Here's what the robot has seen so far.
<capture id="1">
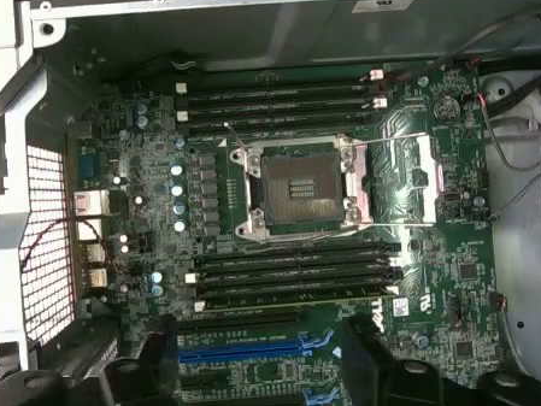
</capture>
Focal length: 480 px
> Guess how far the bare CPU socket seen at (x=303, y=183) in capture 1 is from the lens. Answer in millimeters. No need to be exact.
roughly 357 millimeters
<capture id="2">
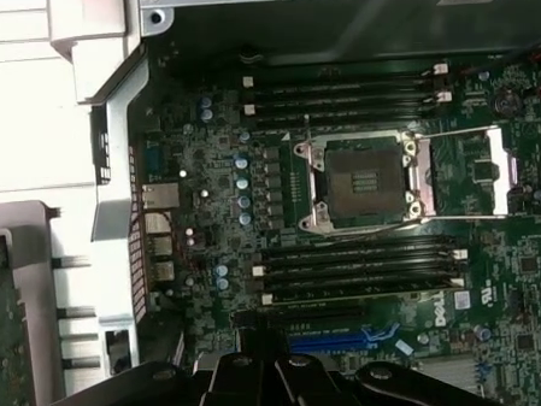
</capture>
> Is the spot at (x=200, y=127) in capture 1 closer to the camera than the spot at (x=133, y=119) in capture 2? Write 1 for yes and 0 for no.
0
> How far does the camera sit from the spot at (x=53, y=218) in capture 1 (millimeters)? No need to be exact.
roughly 279 millimeters
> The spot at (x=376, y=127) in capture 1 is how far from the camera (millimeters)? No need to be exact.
roughly 361 millimeters
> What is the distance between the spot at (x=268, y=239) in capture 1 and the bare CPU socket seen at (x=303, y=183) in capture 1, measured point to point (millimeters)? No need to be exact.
roughly 49 millimeters
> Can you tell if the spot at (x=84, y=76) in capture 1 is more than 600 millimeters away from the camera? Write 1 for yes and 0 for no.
0
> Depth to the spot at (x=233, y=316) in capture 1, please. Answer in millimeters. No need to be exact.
roughly 355 millimeters
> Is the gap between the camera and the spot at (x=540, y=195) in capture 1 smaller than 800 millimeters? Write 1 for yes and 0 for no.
1
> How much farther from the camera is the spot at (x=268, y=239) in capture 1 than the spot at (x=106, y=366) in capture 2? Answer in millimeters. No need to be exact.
154 millimeters
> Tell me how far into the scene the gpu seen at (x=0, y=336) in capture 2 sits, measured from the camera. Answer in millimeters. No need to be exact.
roughly 302 millimeters
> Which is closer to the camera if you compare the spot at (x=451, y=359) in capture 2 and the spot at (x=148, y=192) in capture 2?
the spot at (x=148, y=192) in capture 2
